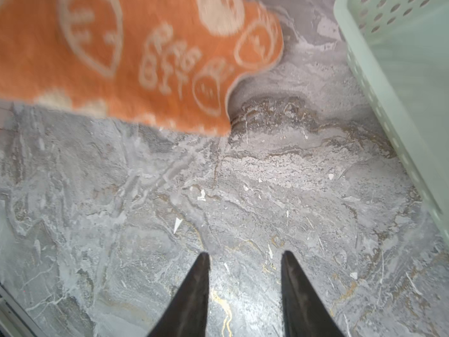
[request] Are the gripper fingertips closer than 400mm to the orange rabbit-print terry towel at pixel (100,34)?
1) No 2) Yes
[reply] 2)
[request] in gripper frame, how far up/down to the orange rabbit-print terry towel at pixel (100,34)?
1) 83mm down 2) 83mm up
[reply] 2)
